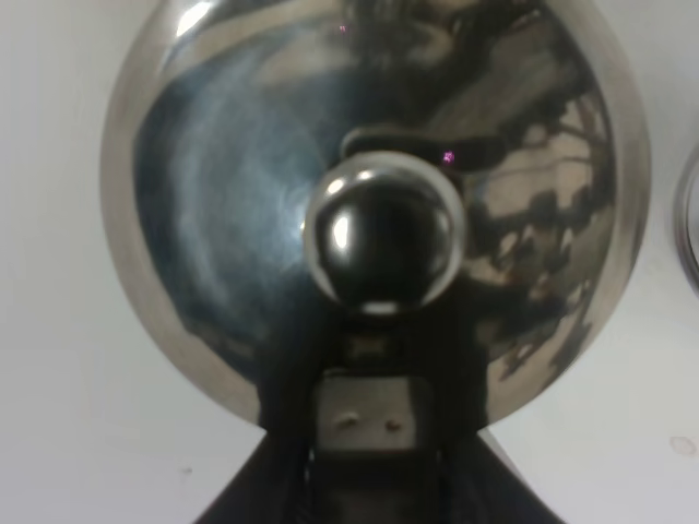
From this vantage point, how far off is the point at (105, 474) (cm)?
29.8 cm
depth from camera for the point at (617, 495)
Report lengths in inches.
12.4 in
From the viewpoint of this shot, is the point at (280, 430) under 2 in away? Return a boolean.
False
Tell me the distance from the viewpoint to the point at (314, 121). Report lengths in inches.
3.9 in
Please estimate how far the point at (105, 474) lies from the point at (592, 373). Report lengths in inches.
8.5 in
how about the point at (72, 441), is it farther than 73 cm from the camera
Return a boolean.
False
